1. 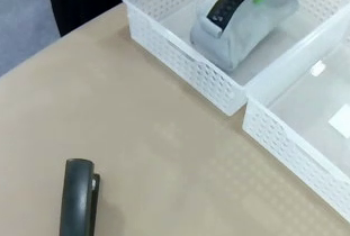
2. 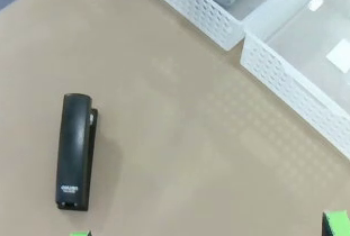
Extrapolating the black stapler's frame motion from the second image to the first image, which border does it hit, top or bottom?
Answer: bottom
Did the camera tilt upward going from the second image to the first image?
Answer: yes
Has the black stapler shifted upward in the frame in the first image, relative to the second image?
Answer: no
